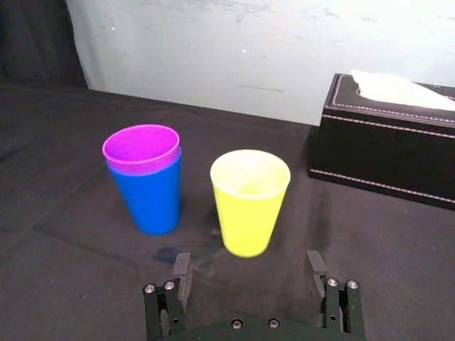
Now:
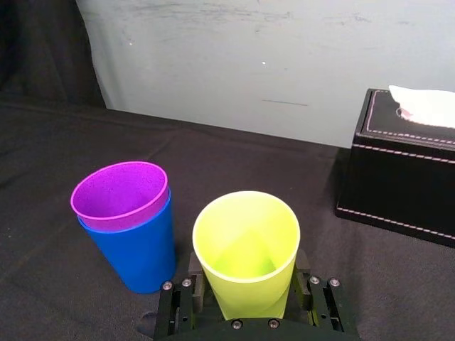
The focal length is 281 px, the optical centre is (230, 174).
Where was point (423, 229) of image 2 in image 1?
[375, 183]
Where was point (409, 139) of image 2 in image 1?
[364, 110]
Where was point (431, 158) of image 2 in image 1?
[380, 124]
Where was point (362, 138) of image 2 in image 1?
[329, 110]
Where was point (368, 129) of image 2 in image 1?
[334, 103]
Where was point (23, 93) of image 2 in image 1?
[3, 74]
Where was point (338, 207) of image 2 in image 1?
[310, 169]
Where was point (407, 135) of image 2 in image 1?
[363, 107]
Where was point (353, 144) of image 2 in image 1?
[323, 115]
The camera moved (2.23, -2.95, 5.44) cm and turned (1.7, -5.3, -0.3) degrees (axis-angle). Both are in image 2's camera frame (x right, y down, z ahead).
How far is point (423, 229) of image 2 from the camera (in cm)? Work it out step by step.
In image 1: (375, 183)
Lens distortion: small
Without the rotation = (375, 183) rotated by (-1.7, 5.3, 0.3) degrees = (410, 193)
Parallax in y = 193 − 229 = -36 px
Pixels from centre = 193 − 174 = 19 px
Depth = (focal length × move down − pixels from centre × move ahead) ÷ parallax = (281 × (-2.95) − 19 × 5.44) ÷ (-36) = (-828.95 − 103.36) ÷ (-36) = -932.31 ÷ (-36) = 25.9 cm
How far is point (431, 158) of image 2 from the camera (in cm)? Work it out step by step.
In image 1: (380, 124)
Lens distortion: small
Without the rotation = (380, 124) rotated by (-1.7, 5.3, 0.3) degrees = (415, 131)
Parallax in y = 131 − 158 = -27 px
Pixels from centre = 131 − 174 = -43 px
Depth = (focal length × move down − pixels from centre × move ahead) ÷ parallax = (281 × (-2.95) − (-43) × 5.44) ÷ (-27) = (-828.95 − (-233.92)) ÷ (-27) = -595.03 ÷ (-27) = 22.0 cm
